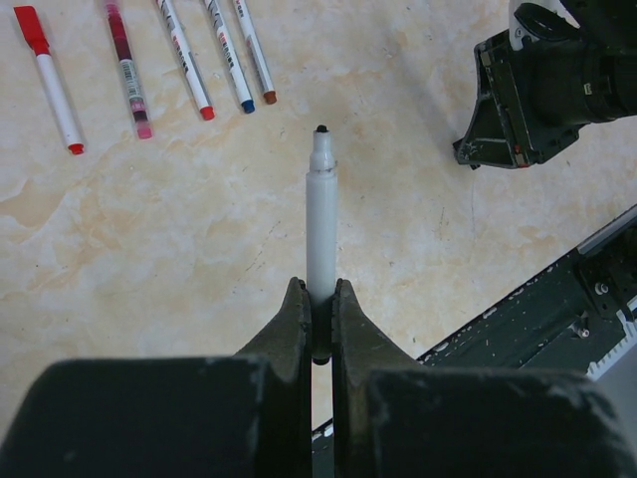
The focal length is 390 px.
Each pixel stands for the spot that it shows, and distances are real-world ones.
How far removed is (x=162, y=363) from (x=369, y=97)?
363 millimetres

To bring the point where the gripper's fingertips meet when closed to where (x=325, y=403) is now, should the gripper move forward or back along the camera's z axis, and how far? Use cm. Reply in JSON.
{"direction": "back", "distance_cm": 3.0}

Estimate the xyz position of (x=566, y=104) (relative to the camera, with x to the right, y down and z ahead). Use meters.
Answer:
(0.163, -0.091, 0.258)

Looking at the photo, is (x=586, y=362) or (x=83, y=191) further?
(x=586, y=362)

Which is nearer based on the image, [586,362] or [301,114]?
[301,114]

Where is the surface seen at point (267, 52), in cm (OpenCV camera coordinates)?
(-4.9, -16.2, 33.4)

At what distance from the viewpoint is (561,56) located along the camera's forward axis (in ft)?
0.84

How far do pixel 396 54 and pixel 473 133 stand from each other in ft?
0.37

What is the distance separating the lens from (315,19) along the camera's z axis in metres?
0.35

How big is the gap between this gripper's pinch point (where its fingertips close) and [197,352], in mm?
177

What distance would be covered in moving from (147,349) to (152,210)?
0.10m

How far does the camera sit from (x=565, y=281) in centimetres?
41.4

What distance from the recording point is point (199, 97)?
11.80 inches

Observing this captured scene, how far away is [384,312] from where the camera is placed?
341 mm

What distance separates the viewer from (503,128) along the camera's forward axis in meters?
0.30

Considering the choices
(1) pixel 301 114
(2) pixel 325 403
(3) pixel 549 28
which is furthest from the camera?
(1) pixel 301 114

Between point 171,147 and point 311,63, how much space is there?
0.15 meters

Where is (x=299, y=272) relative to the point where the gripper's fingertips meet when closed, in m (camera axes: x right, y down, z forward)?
(-0.021, 0.008, 0.170)

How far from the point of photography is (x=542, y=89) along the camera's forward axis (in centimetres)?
26.8

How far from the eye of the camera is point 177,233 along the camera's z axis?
0.29m

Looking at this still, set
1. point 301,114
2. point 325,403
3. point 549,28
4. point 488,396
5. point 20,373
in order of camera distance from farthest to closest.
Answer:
point 301,114
point 549,28
point 20,373
point 325,403
point 488,396

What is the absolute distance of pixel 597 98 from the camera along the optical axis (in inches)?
9.45

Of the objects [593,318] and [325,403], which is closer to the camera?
[325,403]

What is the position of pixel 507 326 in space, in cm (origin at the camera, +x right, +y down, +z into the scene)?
(18.1, 8.5, 38.1)

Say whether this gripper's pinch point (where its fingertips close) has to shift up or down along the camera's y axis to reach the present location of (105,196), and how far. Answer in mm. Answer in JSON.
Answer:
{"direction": "up", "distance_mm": 50}

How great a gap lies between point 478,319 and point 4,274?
381mm

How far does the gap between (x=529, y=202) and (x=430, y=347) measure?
0.19 meters
